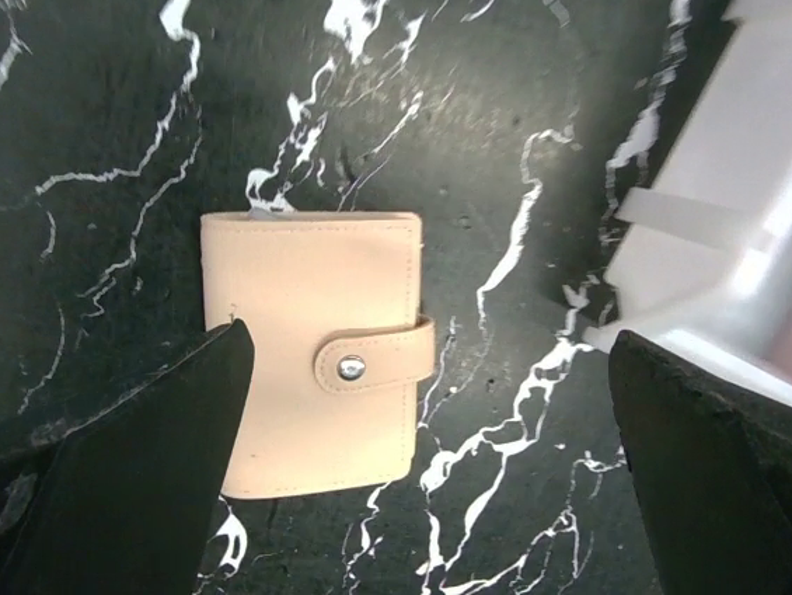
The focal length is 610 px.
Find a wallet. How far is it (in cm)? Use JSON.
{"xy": [311, 272], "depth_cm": 20.7}
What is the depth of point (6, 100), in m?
0.191
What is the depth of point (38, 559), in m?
0.070
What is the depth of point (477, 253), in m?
0.243
